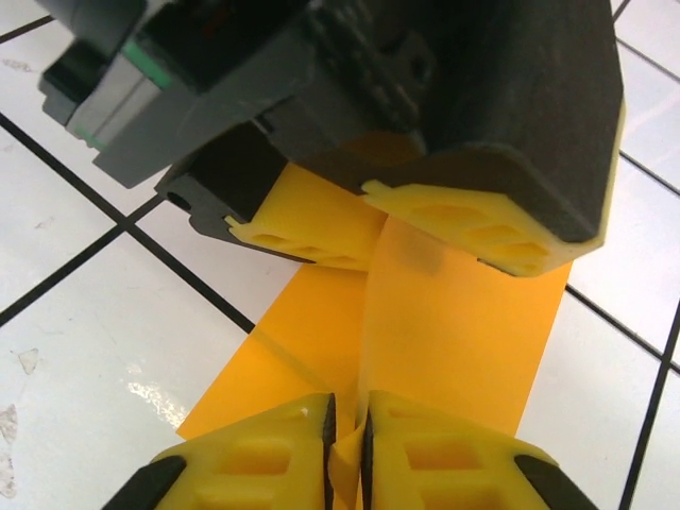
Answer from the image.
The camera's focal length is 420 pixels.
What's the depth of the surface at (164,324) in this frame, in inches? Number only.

5

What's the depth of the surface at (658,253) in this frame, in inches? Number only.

8

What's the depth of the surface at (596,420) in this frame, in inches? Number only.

6

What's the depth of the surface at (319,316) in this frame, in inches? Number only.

6

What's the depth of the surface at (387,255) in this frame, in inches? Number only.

5

